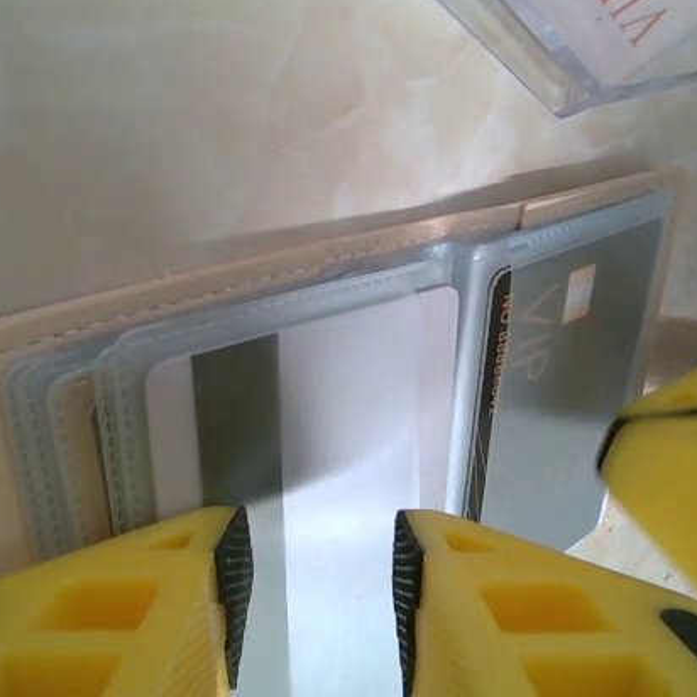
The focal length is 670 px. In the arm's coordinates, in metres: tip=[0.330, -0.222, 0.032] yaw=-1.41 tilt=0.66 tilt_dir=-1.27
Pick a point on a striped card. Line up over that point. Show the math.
Striped card: at (325, 393)
Spot straight below the gripper: (277, 501)
Error right in the picture ~ 0.009 m
Error up in the picture ~ 0.015 m
Picture right, in the arm's axes = (cos(yaw), sin(yaw)) = (cos(-1.41), sin(-1.41)) = (0.160, -0.987)
Picture up, in the arm's axes = (-sin(yaw), cos(yaw)) = (0.987, 0.160)
Move = error right * picture right + error up * picture up = 0.009 * (0.160, -0.987) + 0.015 * (0.987, 0.160) = (0.016, -0.006) m
New position = tip + move = (0.330, -0.222) + (0.016, -0.006) = (0.346, -0.228) m
Length of the move = sqrt(0.016**2 + (-0.006)**2) = 0.017 m
Lined up already (within 0.02 m)? 0.017 < 0.02, so yes
